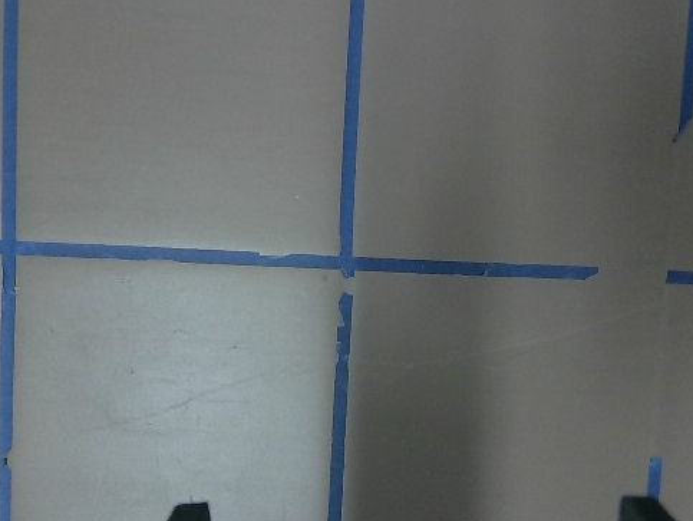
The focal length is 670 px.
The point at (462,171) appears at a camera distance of 48cm.
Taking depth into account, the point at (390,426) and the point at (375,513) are 7cm apart.
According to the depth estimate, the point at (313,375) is 49cm from the camera.
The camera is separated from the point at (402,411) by 49cm.
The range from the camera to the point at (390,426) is 49cm.
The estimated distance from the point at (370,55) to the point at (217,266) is 19cm.
